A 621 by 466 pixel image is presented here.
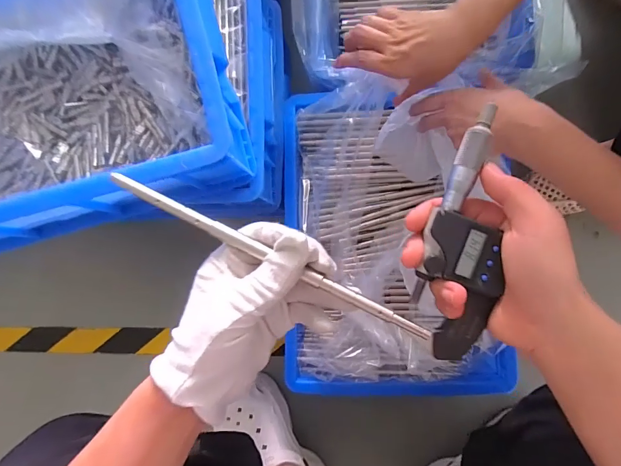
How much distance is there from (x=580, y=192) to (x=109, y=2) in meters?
0.490

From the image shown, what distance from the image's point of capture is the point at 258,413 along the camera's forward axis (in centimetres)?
52.3

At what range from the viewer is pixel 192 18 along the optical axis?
0.973 feet

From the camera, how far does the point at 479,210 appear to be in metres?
0.227

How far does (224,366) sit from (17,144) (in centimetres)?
36.1

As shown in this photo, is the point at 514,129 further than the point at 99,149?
No

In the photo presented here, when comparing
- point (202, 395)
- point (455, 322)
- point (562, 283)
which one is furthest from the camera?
point (455, 322)

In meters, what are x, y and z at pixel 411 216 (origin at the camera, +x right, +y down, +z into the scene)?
(0.068, -0.011, 0.229)

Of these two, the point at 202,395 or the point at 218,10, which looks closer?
the point at 202,395

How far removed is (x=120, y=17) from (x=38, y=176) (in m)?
0.182

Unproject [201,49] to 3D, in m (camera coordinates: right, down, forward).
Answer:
(-0.088, -0.150, 0.296)

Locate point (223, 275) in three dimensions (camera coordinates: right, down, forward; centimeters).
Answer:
(-5.1, 2.5, 21.8)

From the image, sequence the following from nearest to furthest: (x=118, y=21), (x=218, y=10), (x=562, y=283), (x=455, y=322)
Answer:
(x=562, y=283), (x=455, y=322), (x=118, y=21), (x=218, y=10)

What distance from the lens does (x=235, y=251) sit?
22.0 centimetres

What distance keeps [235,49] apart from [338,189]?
0.690 feet

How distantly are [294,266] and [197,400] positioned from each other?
9.2 cm

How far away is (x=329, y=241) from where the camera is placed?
0.470 m

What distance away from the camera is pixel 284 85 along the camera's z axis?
0.511m

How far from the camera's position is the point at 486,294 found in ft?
0.686

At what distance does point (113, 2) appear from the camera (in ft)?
1.224

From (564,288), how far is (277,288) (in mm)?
154

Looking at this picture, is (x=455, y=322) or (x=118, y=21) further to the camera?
(x=118, y=21)

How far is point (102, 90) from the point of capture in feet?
1.273
